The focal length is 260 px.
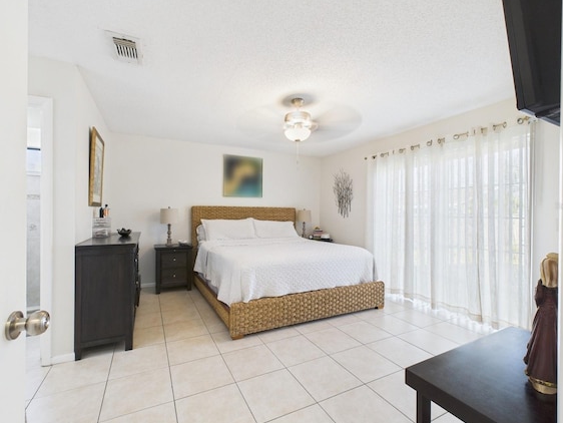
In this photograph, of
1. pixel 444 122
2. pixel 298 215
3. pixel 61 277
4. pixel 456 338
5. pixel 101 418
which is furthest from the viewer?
pixel 298 215

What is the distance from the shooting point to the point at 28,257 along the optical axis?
118 inches

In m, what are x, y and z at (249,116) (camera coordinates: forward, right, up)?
(3.24, -0.40, 1.18)

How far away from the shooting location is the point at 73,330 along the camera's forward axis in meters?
2.11

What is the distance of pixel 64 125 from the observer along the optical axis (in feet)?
6.74

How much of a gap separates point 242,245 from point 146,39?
2657 millimetres

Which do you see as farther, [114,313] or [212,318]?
[212,318]

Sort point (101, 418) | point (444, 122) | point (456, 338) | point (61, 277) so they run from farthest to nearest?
point (444, 122), point (456, 338), point (61, 277), point (101, 418)

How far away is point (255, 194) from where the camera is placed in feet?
16.5

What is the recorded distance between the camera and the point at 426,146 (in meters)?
3.51

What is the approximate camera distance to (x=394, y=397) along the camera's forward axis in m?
1.80

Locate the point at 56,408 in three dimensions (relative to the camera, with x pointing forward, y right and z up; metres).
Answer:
(1.61, -1.38, -1.21)

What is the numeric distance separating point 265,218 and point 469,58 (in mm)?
3661

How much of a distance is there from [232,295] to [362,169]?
10.3 feet

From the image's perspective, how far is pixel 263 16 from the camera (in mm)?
1582

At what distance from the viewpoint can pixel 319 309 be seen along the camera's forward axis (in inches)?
116

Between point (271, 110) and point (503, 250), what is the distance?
2835 mm

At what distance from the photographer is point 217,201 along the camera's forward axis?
4701 mm

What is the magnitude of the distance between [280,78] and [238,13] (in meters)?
0.80

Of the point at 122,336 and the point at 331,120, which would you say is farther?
the point at 331,120

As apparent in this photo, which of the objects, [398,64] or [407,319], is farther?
[407,319]

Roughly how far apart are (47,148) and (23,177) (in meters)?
1.84

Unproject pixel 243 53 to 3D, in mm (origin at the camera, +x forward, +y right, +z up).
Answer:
(1954, -287, 1189)
